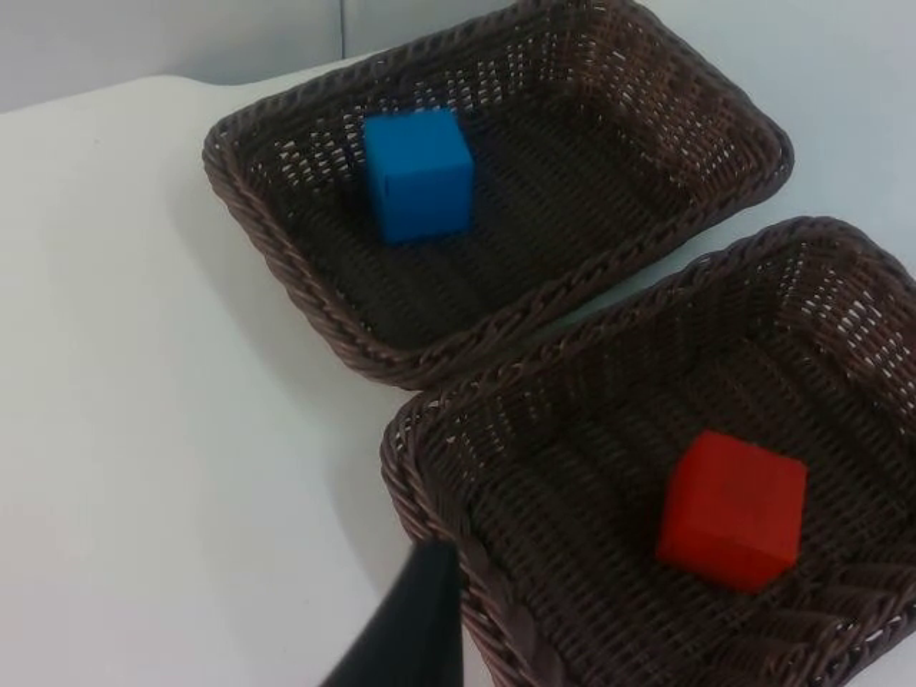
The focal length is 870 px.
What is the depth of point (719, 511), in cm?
38.5
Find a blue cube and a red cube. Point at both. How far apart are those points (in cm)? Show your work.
Blue cube: pixel (418, 156), depth ≈ 46.8 cm
Red cube: pixel (736, 494), depth ≈ 39.0 cm
Difference across the image ≈ 22.1 cm
Depth difference = 46.8 − 39.0 = 7.8 cm
Distance = √(difference across the image² + depth difference²) = √(22.1² + 7.8²) = 23.4 cm
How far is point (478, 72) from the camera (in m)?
0.539
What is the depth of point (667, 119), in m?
0.544
